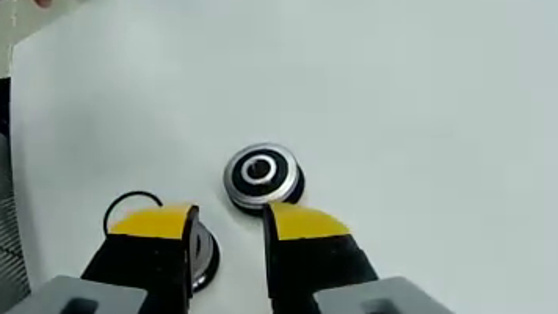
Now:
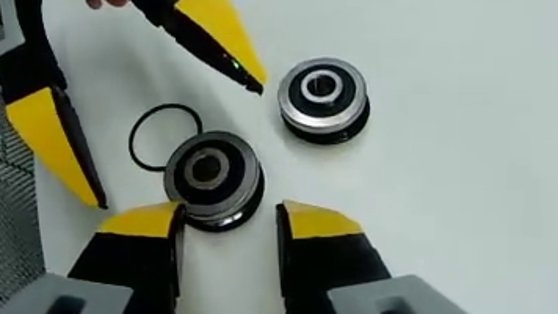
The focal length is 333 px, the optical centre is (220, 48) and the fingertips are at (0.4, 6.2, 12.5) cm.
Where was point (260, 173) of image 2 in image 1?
[215, 244]
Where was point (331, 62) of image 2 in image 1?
[267, 146]
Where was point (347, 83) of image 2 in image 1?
[280, 165]
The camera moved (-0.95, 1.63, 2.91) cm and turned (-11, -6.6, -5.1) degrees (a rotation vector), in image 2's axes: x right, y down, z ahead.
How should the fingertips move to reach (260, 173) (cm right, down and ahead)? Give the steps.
In image 1: (215, 244)
Lens distortion: too large to triangulate
Depth ≈ 13.2 cm
Right of the camera ≈ 1.7 cm
Down from the camera ≈ 5.2 cm
From the fingertips = (right, down, depth) − fingertips = (1.7, 5.2, 13.2) − (0.4, 6.2, 12.5) = (1.3, -1.0, 0.7) cm
Between the fingers? maybe
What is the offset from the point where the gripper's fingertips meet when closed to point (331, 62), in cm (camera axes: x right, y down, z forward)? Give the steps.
In image 1: (267, 146)
Lens distortion: too large to triangulate
Depth ≈ 15.7 cm
Right of the camera ≈ 5.4 cm
Down from the camera ≈ 0.7 cm
From the fingertips = (right, down, depth) − fingertips = (5.4, 0.7, 15.7) − (0.4, 6.2, 12.5) = (5.0, -5.5, 3.2) cm
Between the fingers? no
